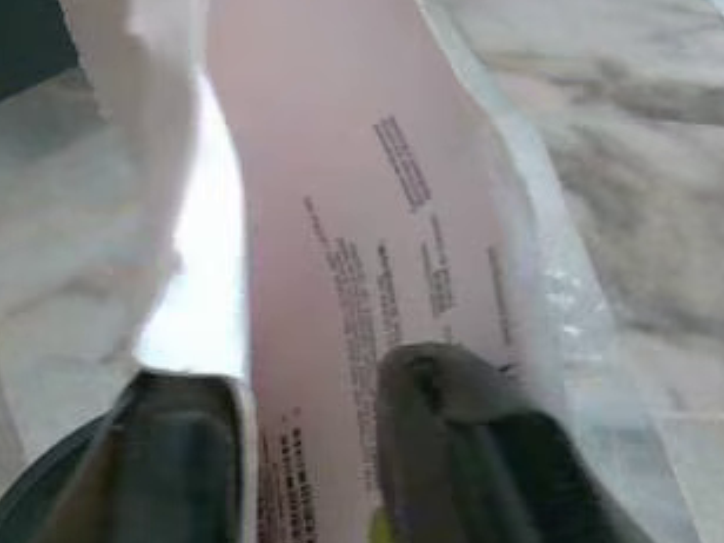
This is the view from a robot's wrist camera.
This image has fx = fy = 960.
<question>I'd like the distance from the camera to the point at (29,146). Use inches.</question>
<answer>33.5 in.</answer>
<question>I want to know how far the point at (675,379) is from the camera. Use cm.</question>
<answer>80.7 cm.</answer>
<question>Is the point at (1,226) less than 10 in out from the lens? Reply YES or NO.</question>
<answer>NO.</answer>
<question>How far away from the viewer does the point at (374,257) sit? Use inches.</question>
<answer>4.9 in.</answer>
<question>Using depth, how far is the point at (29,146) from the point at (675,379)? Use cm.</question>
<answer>59.9 cm.</answer>
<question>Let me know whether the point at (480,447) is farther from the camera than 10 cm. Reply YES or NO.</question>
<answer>NO.</answer>
